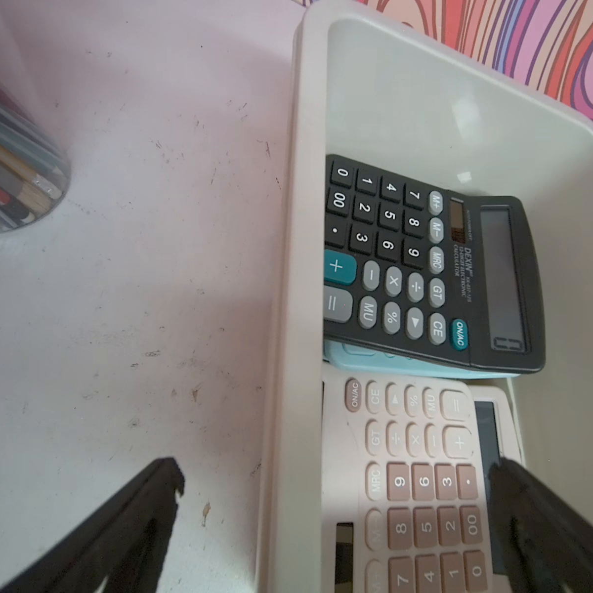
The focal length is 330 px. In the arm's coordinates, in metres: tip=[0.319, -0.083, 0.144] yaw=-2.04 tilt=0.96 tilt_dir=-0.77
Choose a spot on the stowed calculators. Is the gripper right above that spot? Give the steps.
Stowed calculators: at (409, 262)
Spot straight below the gripper: (326, 477)
Gap right in the picture ≈ 0.071 m
Gap up in the picture ≈ 0.105 m
Picture right, in the arm's axes = (cos(yaw), sin(yaw)) = (cos(-2.04), sin(-2.04)) = (-0.452, -0.892)
Picture up, in the arm's axes = (-sin(yaw), cos(yaw)) = (0.892, -0.452)
Move = gap right × picture right + gap up × picture up = 0.071 × (-0.452, -0.892) + 0.105 × (0.892, -0.452) = (0.062, -0.111) m
Target = tip + move = (0.319, -0.083) + (0.062, -0.111) = (0.381, -0.194) m
Distance to move = √(0.062² + (-0.111)²) = 0.127 m
Lined up (within 0.02 m)? 0.127 ≥ 0.02, so no
